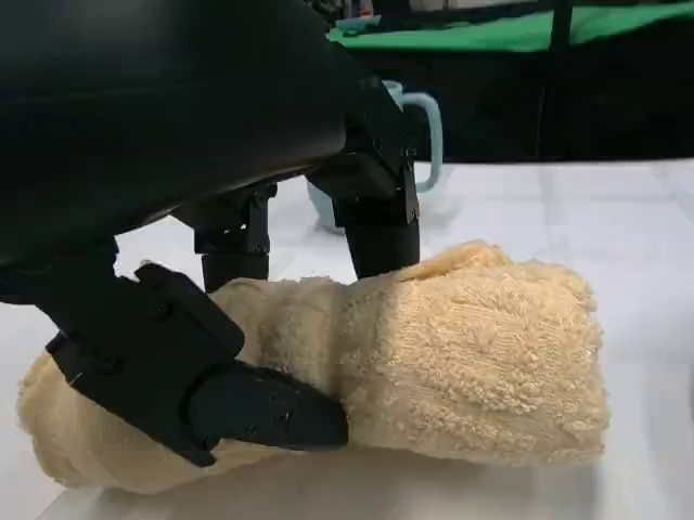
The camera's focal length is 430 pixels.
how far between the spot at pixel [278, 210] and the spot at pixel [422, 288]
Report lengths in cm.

30.0 cm

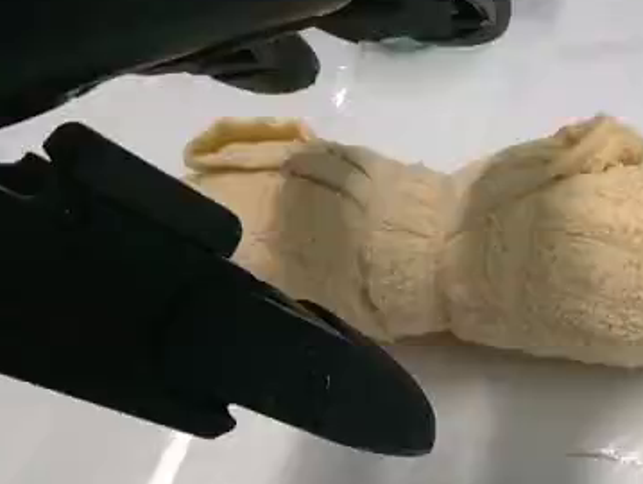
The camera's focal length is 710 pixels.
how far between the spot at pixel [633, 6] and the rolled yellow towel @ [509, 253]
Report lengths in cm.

20.3 cm

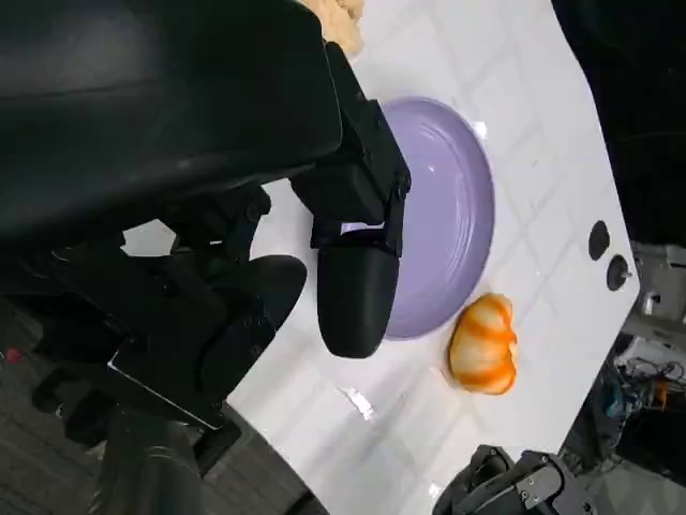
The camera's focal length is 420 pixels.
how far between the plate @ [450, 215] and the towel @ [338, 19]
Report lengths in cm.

21.0 cm

